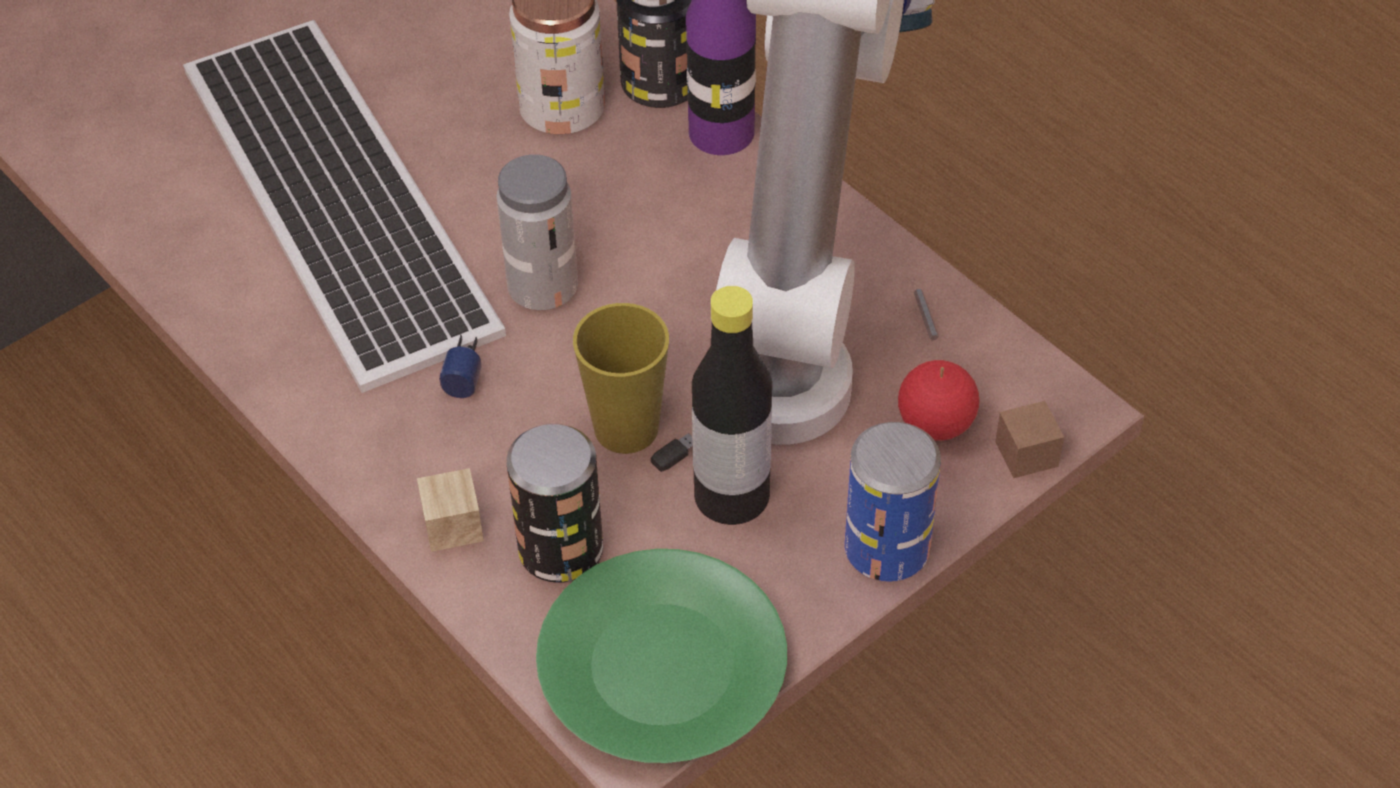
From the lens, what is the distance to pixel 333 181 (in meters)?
1.94

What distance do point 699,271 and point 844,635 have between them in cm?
38.5

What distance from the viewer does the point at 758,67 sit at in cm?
312.1

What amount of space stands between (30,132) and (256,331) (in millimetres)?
337

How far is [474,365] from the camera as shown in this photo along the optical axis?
1.79m

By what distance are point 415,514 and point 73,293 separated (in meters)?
1.27

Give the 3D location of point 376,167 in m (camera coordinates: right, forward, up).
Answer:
(-0.286, 1.944, 0.200)

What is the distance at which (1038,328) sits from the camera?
110.65 inches

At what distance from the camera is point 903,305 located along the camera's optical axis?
185.8 cm

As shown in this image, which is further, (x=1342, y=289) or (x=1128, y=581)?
(x=1342, y=289)

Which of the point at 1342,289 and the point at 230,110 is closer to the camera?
the point at 230,110

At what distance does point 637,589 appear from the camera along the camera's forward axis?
1669mm

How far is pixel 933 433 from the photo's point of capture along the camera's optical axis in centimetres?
173.8

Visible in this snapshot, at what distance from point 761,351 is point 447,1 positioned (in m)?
0.60

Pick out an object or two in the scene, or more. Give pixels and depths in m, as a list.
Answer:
- plug [460,370]: 1.774 m
- jar [537,232]: 1.777 m

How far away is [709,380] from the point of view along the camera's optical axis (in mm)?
1603

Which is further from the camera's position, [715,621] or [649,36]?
[649,36]

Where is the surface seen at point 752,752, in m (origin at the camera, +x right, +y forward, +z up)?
(0.058, 2.429, -0.396)
